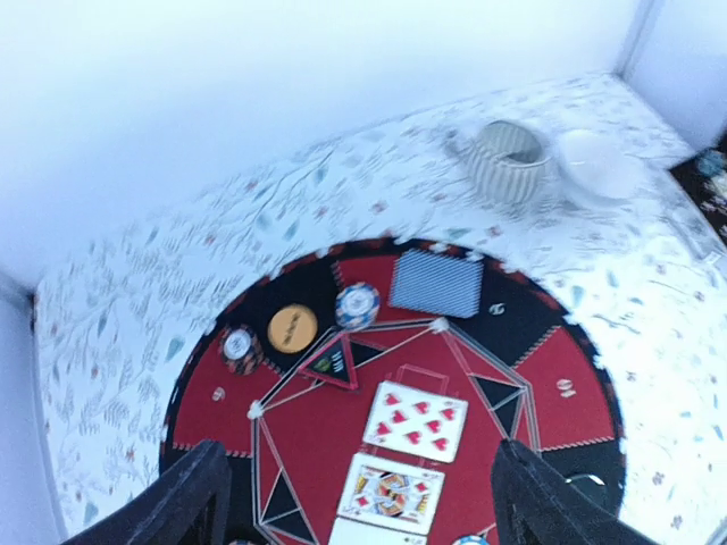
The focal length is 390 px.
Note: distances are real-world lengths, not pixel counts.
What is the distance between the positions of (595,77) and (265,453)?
2.748ft

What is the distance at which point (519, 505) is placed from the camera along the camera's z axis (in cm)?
7.4

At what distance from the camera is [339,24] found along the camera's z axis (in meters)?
0.387

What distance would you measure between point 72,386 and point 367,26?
1.859 ft

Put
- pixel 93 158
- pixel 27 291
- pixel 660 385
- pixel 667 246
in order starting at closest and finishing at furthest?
pixel 660 385
pixel 93 158
pixel 667 246
pixel 27 291

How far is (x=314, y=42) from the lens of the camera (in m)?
0.395

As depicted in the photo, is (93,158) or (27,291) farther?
(27,291)

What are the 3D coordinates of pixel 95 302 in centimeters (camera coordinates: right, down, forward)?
(-34.3, 4.6, 42.3)

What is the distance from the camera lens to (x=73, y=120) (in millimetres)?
325

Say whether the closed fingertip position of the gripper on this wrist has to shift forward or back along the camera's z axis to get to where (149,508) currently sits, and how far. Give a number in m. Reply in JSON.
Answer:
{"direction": "back", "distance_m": 0.036}

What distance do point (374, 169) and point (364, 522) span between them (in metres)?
0.411

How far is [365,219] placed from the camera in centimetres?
46.0

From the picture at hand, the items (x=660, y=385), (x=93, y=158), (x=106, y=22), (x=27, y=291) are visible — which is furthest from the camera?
(x=27, y=291)

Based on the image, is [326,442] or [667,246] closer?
[326,442]

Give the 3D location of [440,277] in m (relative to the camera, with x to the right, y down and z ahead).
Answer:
(0.087, 0.011, 0.415)

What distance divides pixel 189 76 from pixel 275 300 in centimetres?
26.8

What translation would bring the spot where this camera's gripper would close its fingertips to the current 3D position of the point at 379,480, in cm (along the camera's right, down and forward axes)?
(1.8, 14.3, 22.4)

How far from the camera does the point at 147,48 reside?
31.0 cm

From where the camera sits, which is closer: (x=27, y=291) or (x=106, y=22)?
(x=106, y=22)

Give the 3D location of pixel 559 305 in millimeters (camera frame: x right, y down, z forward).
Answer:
(222, 43, 392)

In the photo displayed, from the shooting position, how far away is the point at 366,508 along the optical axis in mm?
306

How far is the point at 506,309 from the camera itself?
1.291ft

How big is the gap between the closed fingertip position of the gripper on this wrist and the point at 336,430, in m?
0.271

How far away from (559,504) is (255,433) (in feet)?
1.112

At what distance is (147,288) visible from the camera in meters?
0.429

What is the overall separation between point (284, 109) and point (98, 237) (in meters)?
0.321

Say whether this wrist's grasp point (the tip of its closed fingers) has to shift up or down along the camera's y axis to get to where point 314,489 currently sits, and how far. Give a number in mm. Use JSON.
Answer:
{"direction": "down", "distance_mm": 154}
